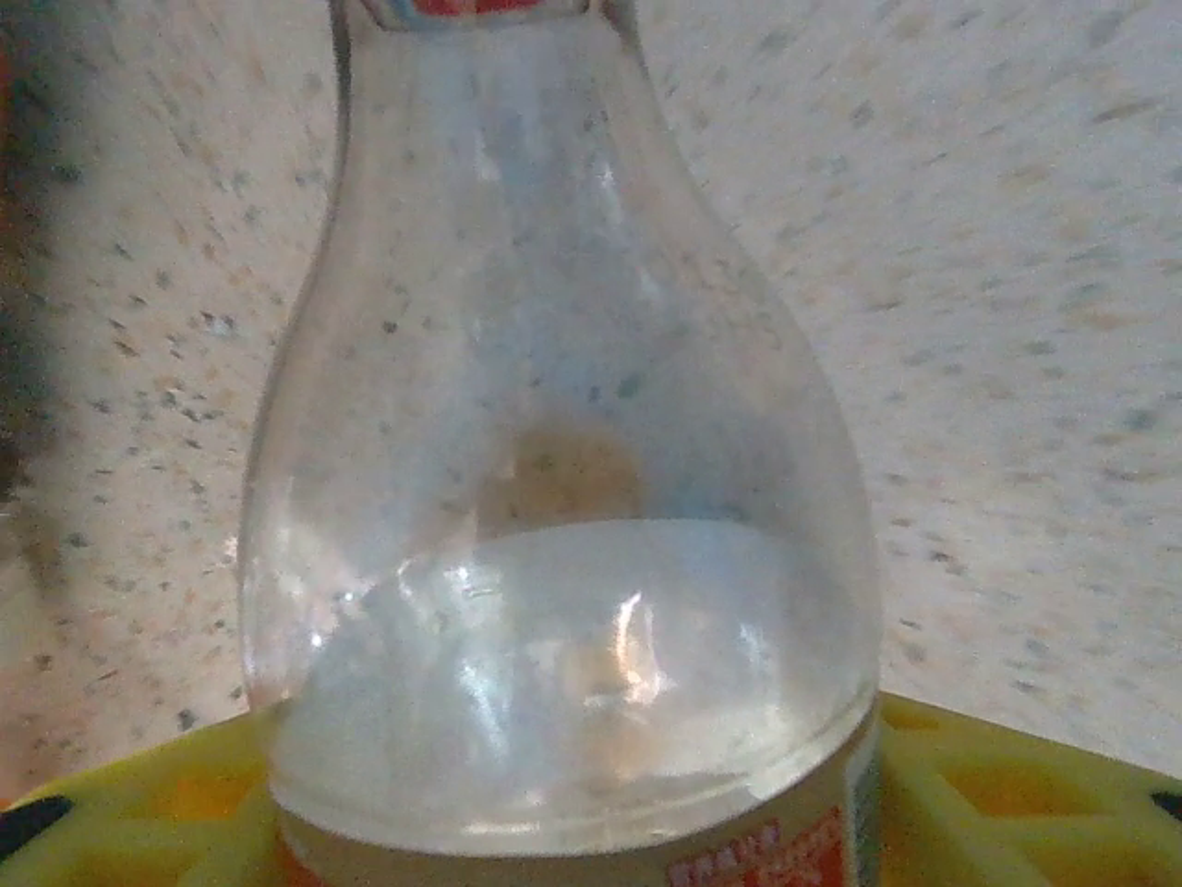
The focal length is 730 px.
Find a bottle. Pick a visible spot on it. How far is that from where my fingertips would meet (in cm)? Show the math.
Where the fingertips would meet: at (604, 719), depth ≈ 9.3 cm
Bottle: at (560, 592), depth ≈ 7.0 cm
Ahead = object depth − fingertip depth = 7.0 − 9.3 = -2.3 cm
Right of the fingertips ≈ -0.5 cm
Down from the fingertips ≈ -2.1 cm
Total distance = √(ahead² + right² + down²) = √((-2.3)² + (-0.5)² + (-2.1)²) = 3.2 cm
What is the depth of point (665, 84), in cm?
10.8
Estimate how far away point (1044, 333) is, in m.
0.12
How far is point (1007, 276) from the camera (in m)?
0.11
